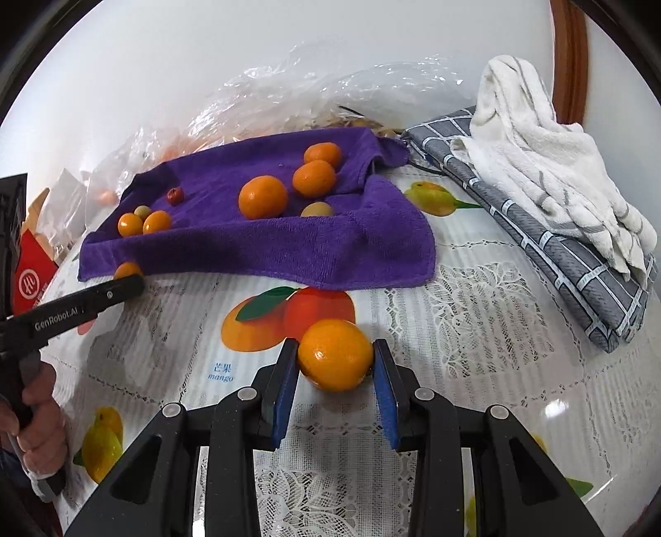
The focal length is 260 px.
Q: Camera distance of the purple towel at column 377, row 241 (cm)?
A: 14.6
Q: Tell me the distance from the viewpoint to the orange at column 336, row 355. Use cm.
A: 10.1
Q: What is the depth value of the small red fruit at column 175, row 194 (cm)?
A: 25.4
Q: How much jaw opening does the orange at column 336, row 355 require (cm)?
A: 3.3
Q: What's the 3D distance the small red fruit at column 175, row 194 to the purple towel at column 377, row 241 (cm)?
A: 25.6
